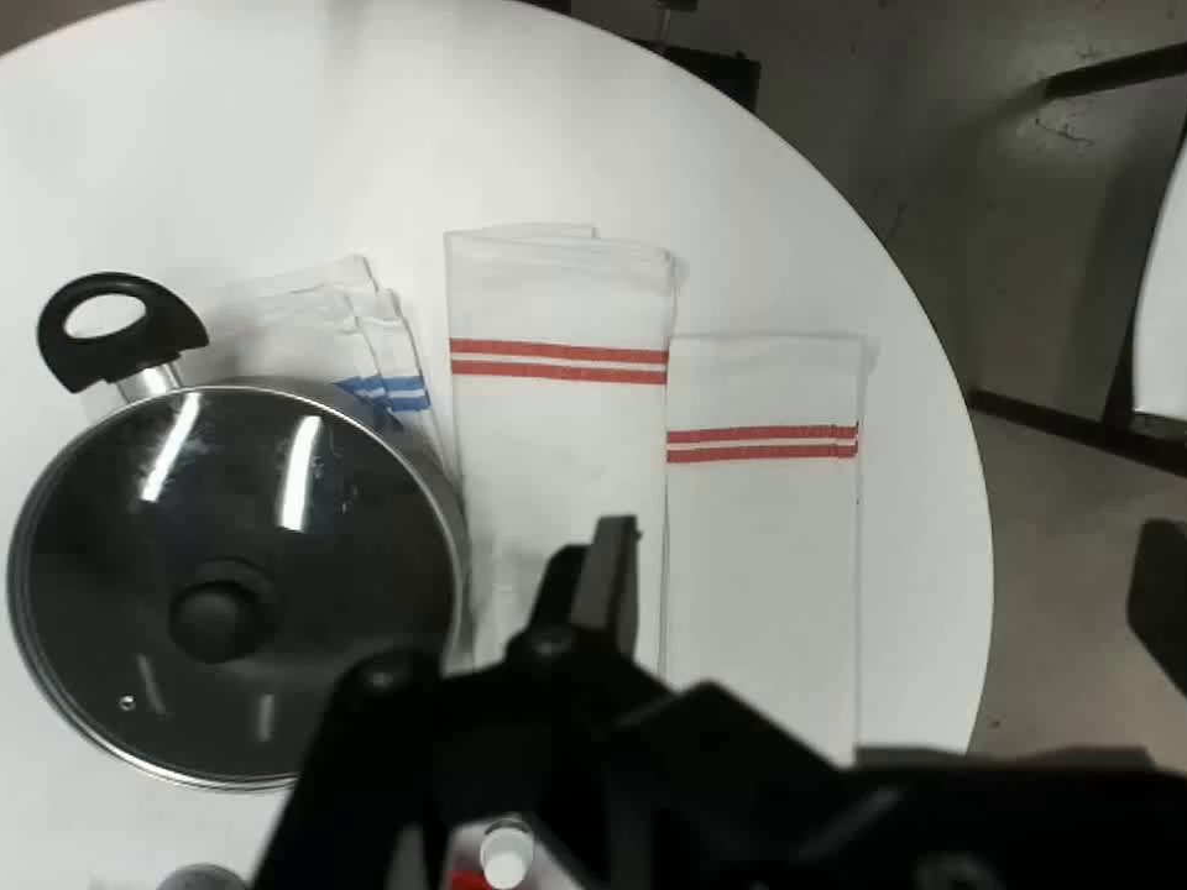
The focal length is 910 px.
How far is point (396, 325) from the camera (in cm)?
60.9
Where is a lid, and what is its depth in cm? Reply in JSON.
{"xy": [327, 558], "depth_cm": 52.3}
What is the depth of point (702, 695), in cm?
10.0
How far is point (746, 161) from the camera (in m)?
0.625
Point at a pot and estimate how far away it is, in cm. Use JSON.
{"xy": [172, 314], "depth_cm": 49.5}
